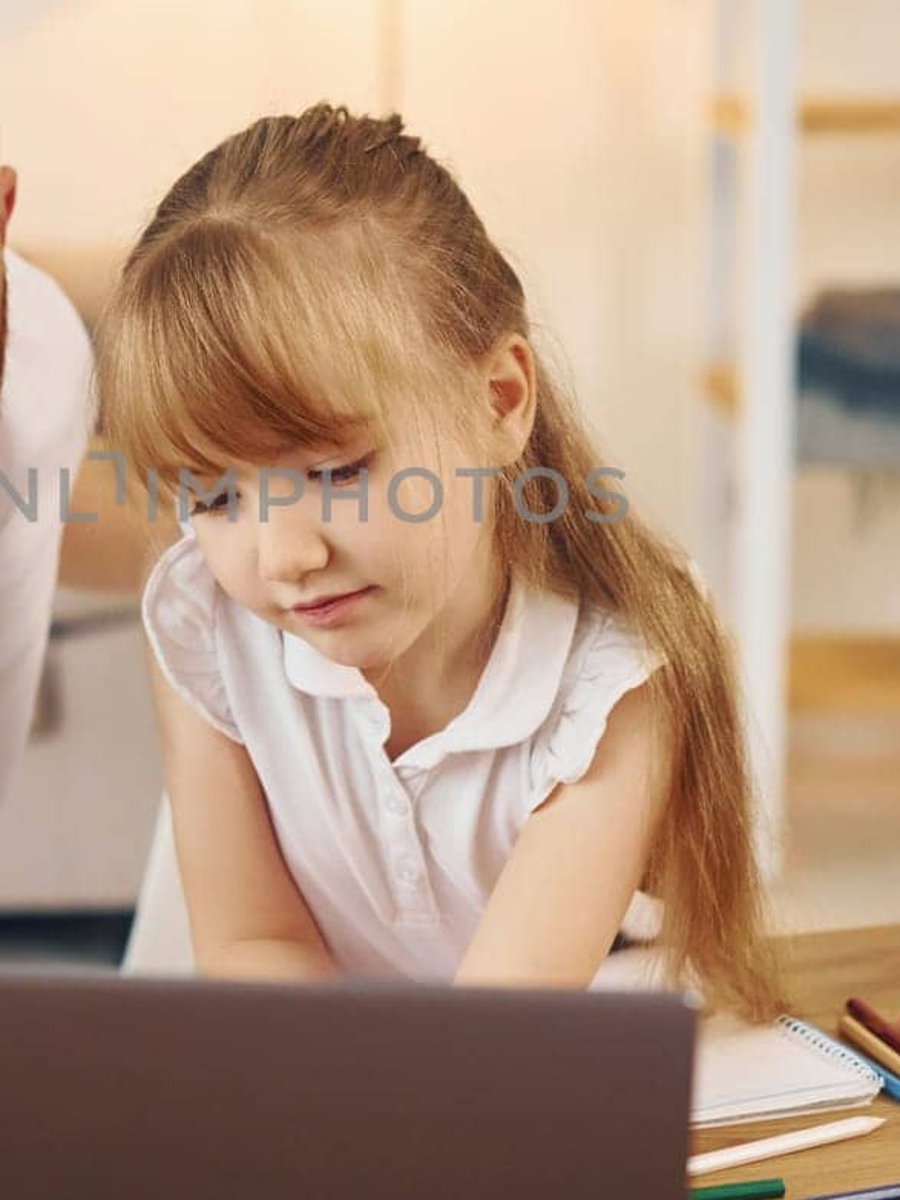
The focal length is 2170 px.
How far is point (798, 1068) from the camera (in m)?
0.958
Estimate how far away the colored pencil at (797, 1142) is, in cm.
90.9
